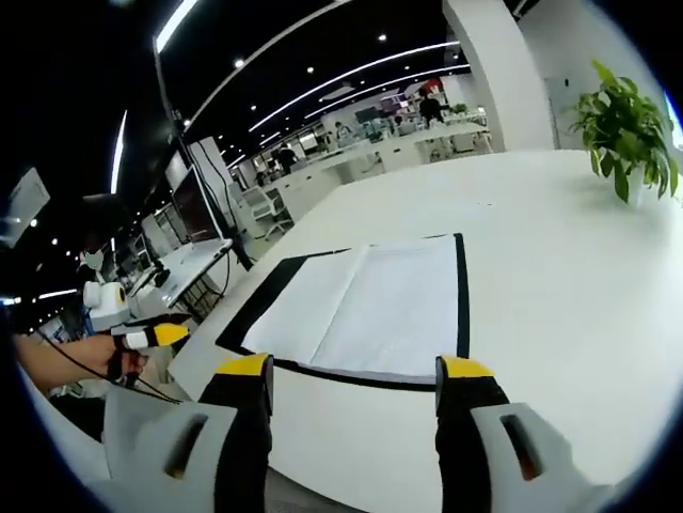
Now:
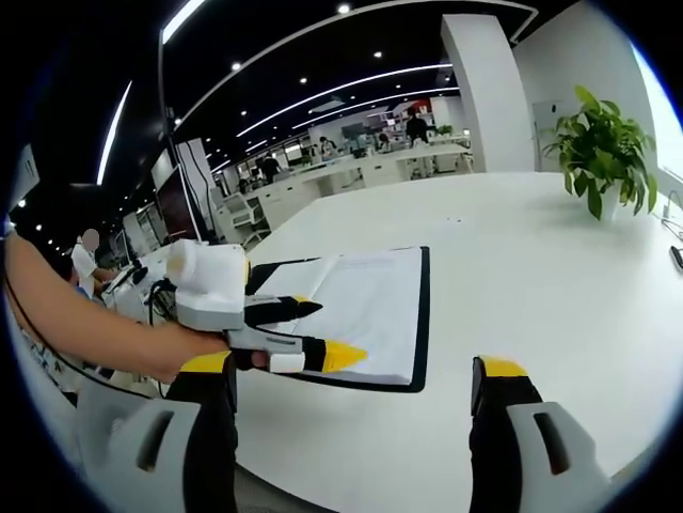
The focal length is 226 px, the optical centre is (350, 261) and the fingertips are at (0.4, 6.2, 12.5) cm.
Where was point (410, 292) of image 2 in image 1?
[447, 283]
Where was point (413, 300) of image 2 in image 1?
[451, 292]
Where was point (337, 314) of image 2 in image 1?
[375, 309]
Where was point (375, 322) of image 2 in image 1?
[414, 316]
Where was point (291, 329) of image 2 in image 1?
[326, 327]
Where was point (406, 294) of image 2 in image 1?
[442, 285]
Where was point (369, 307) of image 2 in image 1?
[407, 300]
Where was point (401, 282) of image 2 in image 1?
[437, 272]
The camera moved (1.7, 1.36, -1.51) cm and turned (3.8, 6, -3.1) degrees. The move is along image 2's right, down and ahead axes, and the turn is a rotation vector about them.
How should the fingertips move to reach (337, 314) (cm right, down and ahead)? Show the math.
In image 1: (375, 309)
Lens distortion: small
Corrected for the turn = (375, 309) rotated by (-3.8, -6, 3.1) degrees = (348, 325)
Shift in x = 348 − 337 = 11 px
Pixels from centre = 348 − 350 = -2 px
Depth = (focal length × move right − pixels from centre × move ahead) / shift = (226 × 1.7 − (-2) × (-1.51)) / 11 = (384.2 − 3.02) / 11 = 381.18 / 11 = 34.7 cm
Right of the camera ≈ -2.0 cm
Down from the camera ≈ 8.3 cm
Offset = (right, down, depth) − fingertips = (-2.0, 8.3, 34.7) − (0.4, 6.2, 12.5) = (-2.4, 2.1, 22.2) cm
Between the fingers? no
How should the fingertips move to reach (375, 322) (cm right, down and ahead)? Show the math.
In image 1: (414, 316)
Lens distortion: too large to triangulate
Estimated depth ≈ 30.5 cm
Right of the camera ≈ 3.4 cm
Down from the camera ≈ 8.4 cm
Offset = (right, down, depth) − fingertips = (3.4, 8.4, 30.5) − (0.4, 6.2, 12.5) = (3.0, 2.2, 18.0) cm
Between the fingers? no
